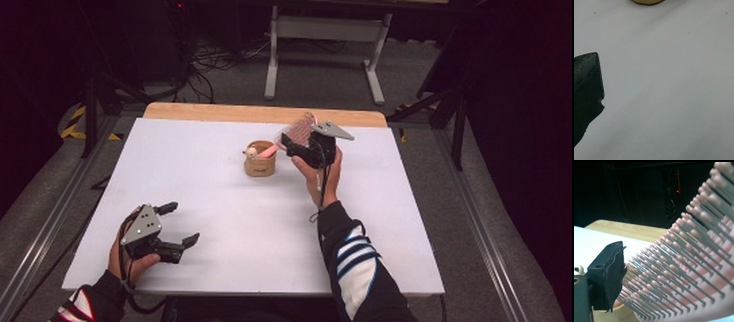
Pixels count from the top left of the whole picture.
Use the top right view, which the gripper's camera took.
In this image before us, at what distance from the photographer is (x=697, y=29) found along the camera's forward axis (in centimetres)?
22.8

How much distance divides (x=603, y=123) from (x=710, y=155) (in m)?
0.084

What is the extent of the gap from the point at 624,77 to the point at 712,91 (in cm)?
8.3

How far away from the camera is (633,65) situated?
204 mm

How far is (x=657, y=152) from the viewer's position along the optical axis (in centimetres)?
13.9

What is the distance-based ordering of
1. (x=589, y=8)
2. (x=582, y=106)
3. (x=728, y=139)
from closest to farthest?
(x=582, y=106) < (x=728, y=139) < (x=589, y=8)

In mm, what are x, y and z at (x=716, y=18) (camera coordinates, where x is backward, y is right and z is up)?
(-238, 77, 76)

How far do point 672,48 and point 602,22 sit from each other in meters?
0.114

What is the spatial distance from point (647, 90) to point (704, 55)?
66 millimetres

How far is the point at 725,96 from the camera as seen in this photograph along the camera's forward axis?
6.27 inches

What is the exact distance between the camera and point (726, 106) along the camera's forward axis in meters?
0.153

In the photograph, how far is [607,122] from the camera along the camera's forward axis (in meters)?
0.164

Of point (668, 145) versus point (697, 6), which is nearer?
point (668, 145)

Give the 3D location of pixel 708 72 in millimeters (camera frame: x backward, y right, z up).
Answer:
(-180, 50, 7)

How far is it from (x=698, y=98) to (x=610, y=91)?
78 mm

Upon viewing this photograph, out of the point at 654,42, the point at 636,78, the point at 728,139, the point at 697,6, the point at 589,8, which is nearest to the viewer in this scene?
the point at 728,139

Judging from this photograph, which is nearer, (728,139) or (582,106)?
(582,106)

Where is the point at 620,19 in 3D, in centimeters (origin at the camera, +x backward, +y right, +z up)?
(-27.3, -4.4, 8.1)

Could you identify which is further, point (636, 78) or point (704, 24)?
point (704, 24)

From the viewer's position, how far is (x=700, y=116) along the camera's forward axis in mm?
151

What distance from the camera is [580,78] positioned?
83mm

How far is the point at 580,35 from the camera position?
261 millimetres
